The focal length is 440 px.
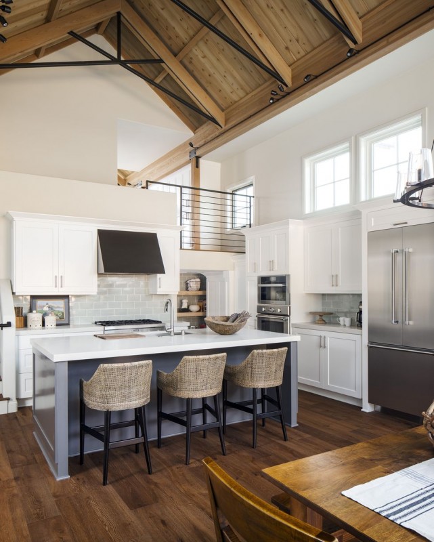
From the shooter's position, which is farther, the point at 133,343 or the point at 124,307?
the point at 124,307

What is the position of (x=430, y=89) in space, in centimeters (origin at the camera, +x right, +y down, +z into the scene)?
(255, -216, 520)

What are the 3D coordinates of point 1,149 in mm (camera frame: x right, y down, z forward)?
(-3353, -1887, 6766)

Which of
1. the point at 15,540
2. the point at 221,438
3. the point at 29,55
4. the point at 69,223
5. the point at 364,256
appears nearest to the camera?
the point at 15,540

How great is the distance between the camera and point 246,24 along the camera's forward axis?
6.00 m

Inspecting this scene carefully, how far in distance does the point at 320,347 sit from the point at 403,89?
11.4 feet

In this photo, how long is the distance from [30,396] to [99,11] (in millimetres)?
5944

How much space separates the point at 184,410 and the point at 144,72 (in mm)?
6875

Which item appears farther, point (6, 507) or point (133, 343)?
point (133, 343)

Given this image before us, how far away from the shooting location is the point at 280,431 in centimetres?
434

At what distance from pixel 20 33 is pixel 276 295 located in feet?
17.6

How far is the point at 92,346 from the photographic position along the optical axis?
11.8ft

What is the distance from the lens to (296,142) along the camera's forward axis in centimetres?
723

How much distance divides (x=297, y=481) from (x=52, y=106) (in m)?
7.27

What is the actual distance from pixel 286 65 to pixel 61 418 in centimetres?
566

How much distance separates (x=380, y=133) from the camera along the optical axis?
19.4ft

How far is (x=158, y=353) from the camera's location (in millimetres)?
4074

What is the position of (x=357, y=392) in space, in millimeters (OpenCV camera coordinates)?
(1678, 1448, 5191)

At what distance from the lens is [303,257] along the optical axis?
6422 mm

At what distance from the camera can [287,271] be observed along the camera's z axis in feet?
20.9

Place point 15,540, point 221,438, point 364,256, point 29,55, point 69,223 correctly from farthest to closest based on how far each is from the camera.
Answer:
point 29,55 > point 69,223 > point 364,256 > point 221,438 > point 15,540

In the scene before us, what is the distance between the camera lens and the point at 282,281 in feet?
21.1

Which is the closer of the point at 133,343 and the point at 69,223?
the point at 133,343
